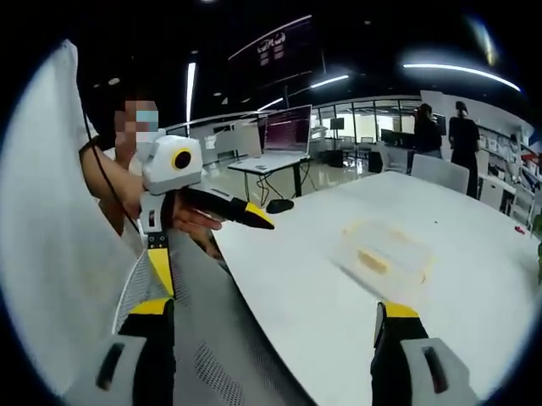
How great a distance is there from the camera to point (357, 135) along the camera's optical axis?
476.4cm

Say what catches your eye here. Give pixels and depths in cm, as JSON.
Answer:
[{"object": "container", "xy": [383, 251], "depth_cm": 35.0}, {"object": "laptop", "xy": [286, 136], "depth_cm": 81.6}]

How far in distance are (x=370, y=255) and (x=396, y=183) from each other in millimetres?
768

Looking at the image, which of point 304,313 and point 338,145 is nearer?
point 304,313

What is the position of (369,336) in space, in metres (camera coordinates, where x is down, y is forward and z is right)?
(0.178, 0.187, 0.143)

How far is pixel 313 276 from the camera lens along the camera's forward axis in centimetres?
32.9

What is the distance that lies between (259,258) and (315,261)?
127 mm

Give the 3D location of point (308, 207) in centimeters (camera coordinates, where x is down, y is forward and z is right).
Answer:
(-2.6, 62.2, 13.1)

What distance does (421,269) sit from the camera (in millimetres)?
267

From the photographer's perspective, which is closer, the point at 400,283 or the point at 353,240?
the point at 400,283

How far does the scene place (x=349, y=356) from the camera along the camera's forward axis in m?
0.168

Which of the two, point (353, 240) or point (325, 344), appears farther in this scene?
point (353, 240)

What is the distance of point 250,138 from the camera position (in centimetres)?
509.2

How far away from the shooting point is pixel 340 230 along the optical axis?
0.461m

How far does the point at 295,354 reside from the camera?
0.188 metres

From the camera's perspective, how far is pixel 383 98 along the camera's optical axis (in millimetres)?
3662

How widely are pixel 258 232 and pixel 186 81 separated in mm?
3610

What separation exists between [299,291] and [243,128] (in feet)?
18.035
